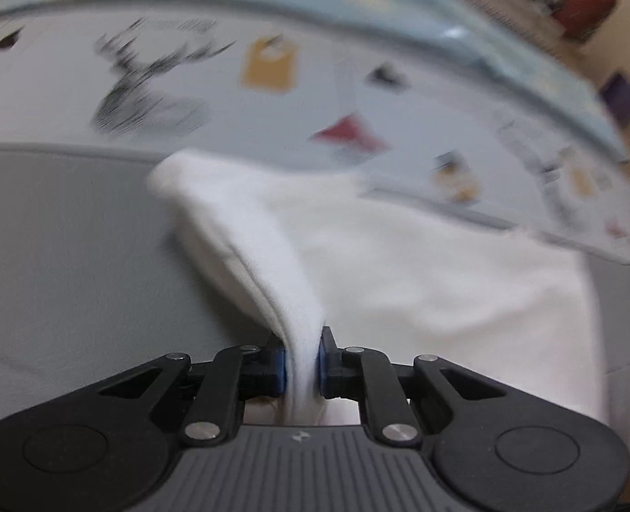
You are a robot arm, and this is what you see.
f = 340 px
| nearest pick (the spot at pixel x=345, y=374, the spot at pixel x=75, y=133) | The spot at pixel x=345, y=374. |
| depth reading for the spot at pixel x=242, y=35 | 387 millimetres. |
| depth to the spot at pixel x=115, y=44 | 321 millimetres. |
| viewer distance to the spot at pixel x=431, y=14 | 565 millimetres. |
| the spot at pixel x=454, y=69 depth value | 526 millimetres. |
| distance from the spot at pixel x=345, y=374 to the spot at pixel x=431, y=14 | 768 millimetres. |
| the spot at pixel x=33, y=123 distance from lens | 240 millimetres. |
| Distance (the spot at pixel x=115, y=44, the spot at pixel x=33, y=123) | 165 millimetres. |
